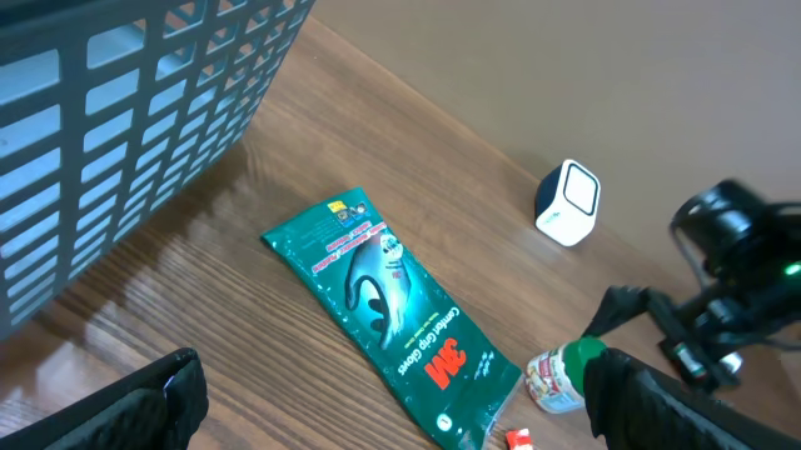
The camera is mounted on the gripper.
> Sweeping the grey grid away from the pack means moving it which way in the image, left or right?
Left.
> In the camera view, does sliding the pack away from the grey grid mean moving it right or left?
Right.
